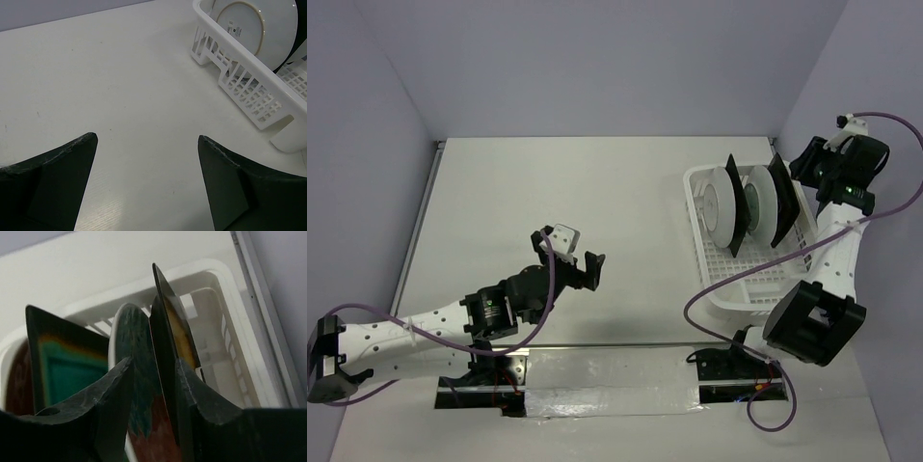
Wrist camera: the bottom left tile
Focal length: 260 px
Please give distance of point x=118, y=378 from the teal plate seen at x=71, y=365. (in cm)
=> 21.9 centimeters
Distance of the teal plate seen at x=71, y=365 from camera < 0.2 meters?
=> No
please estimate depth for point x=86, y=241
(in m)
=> 0.518 meters
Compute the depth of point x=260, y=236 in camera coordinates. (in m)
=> 0.412 meters
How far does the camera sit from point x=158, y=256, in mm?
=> 468 millimeters
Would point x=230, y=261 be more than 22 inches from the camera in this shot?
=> No
